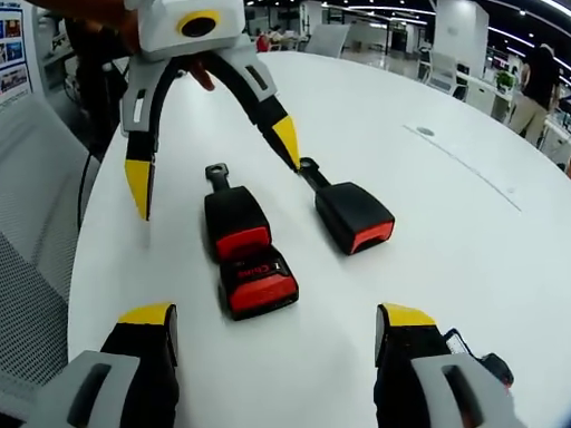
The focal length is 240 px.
- the surface at (x=373, y=206) camera distance (centimeters): 20.6
- the surface at (x=373, y=206) distance from the surface at (x=192, y=181) (centimeters): 21.7
- closer: the surface at (x=416, y=339) or the surface at (x=192, y=181): surface at (x=416, y=339)
- camera-nearest of the surface at (x=270, y=15) and the surface at (x=311, y=348): surface at (x=311, y=348)
- distance from camera to the surface at (x=294, y=358) (centimeters): 13.9
